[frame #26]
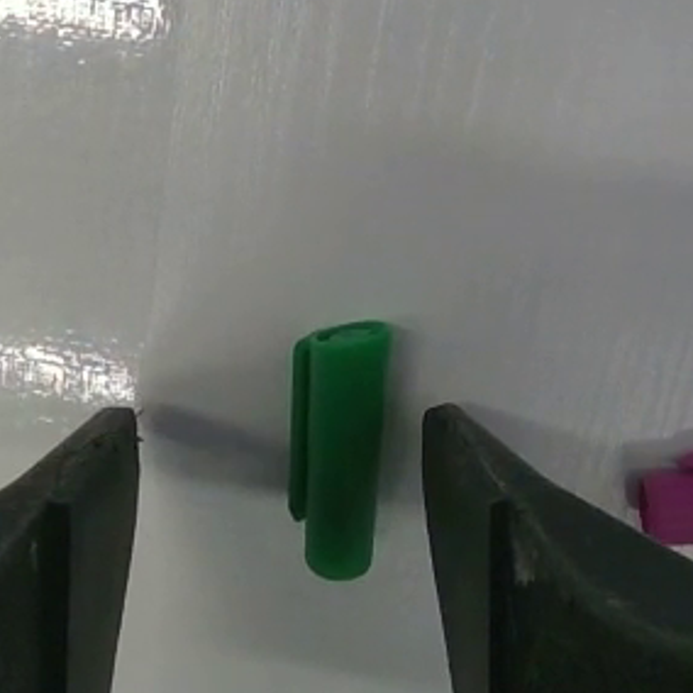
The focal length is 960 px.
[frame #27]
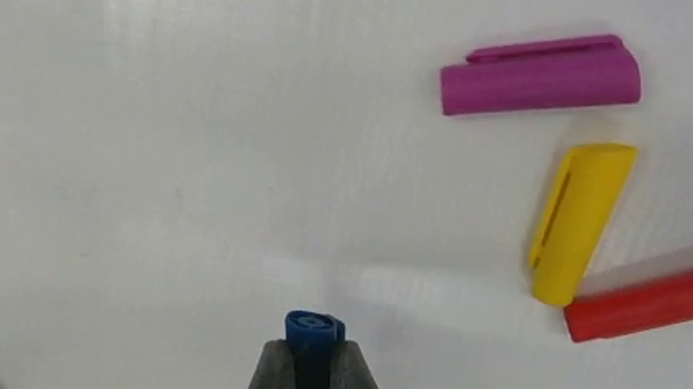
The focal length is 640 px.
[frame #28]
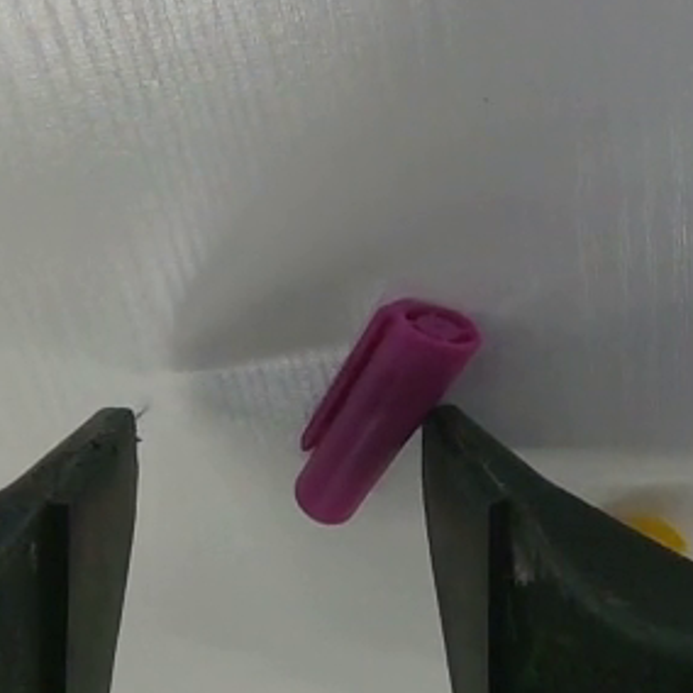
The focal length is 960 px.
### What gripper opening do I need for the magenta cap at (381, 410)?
1.4 centimetres

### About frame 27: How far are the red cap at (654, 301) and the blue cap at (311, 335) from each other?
8.7 centimetres

